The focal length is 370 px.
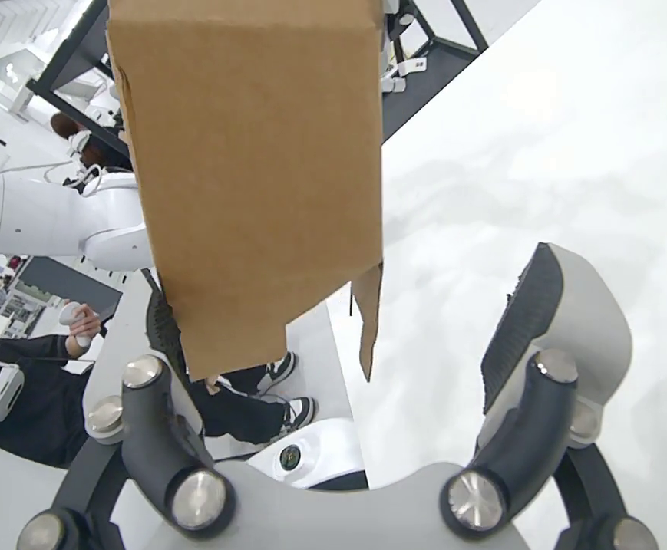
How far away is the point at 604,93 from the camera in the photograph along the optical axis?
347 mm

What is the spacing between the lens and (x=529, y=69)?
439 millimetres

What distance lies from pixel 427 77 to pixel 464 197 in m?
0.729

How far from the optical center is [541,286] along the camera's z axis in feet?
0.287

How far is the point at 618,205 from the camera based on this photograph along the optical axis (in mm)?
293

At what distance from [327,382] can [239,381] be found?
0.264 meters

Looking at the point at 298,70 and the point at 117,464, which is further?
the point at 298,70

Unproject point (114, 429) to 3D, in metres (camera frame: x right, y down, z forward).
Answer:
(-0.045, 0.032, 0.081)

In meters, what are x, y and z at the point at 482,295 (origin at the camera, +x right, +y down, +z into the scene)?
(0.137, 0.024, 0.348)

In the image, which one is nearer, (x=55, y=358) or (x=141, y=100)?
(x=141, y=100)

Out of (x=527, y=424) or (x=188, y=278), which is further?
(x=188, y=278)

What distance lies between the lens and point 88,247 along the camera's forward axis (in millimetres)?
444

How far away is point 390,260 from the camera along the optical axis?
1.490 feet

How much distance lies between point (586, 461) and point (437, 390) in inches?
10.65

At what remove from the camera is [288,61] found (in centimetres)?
10.0

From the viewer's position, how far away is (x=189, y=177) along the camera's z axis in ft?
0.349

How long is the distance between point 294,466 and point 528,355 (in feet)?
2.295
